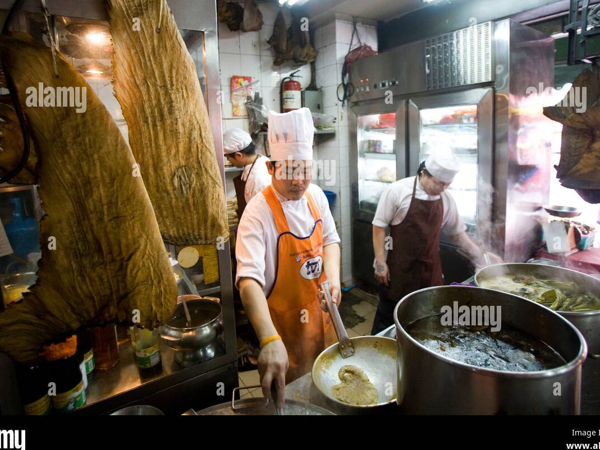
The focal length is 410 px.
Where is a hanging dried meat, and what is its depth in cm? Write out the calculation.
Pixel: (81, 214)
Endpoints: (42, 45), (95, 325)
Size in pixels = sqrt((95 - 42)^2 + (325 - 45)^2) = 285 px
Actual size: about 57.8 cm
Distance = focal length * actual size / size in pixels = 410 * 57.8 / 285 = 83.2 cm
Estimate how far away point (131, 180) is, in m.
0.833
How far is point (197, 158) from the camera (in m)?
0.923
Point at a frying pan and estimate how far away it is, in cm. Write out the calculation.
Pixel: (360, 358)
Endpoints: (320, 285), (382, 412)
Size in pixels = sqrt((382 - 320)^2 + (412 - 285)^2) = 141 px
Actual size: about 39.8 cm
Distance = focal length * actual size / size in pixels = 410 * 39.8 / 141 = 115.7 cm
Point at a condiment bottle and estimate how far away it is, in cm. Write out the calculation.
Pixel: (65, 375)
Endpoints: (62, 343), (69, 411)
Size in pixels = sqrt((69 - 62)^2 + (411 - 343)^2) = 68 px
Actual size: about 18.6 cm
Distance = focal length * actual size / size in pixels = 410 * 18.6 / 68 = 112.1 cm
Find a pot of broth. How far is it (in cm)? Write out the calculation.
Pixel: (485, 355)
Endpoints: (397, 341), (580, 368)
Size in pixels = sqrt((580 - 397)^2 + (368 - 341)^2) = 185 px
Actual size: about 39.0 cm
Distance = focal length * actual size / size in pixels = 410 * 39.0 / 185 = 86.4 cm
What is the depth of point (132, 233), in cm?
84.6
